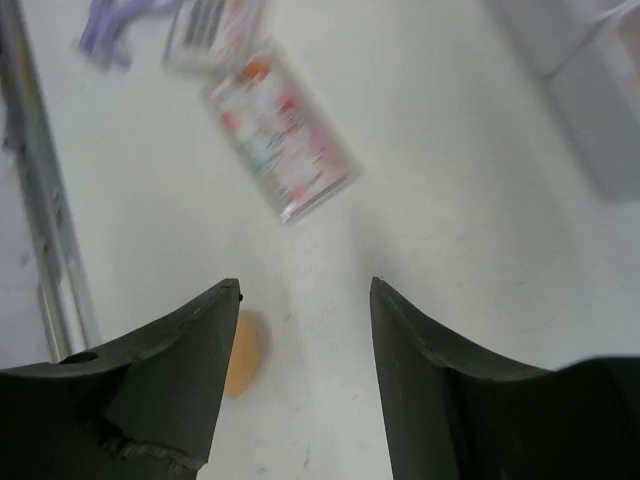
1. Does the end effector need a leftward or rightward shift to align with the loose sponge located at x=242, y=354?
left
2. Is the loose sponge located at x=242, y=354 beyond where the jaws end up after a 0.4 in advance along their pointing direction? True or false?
true
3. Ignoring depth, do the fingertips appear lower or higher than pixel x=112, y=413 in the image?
higher
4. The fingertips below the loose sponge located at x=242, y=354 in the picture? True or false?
false
